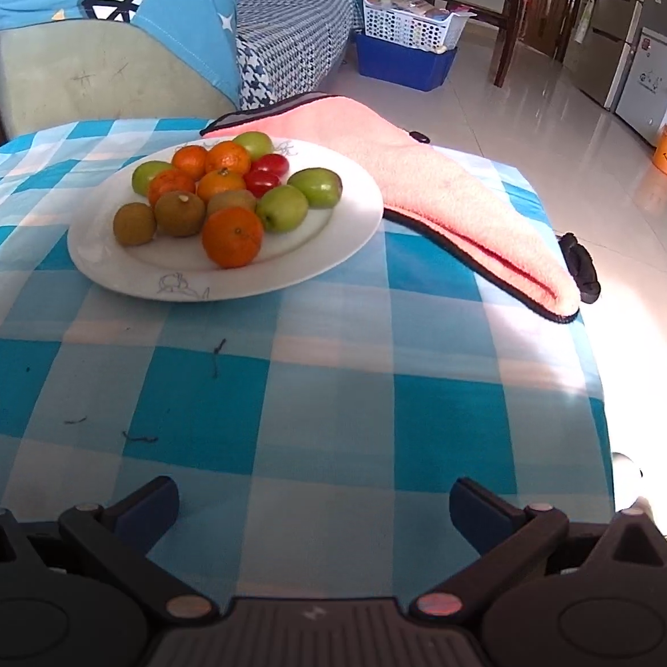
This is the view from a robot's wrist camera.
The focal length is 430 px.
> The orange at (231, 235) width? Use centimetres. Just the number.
3.3
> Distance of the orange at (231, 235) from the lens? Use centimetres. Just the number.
20.4
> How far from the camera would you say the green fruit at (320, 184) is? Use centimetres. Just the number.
24.0
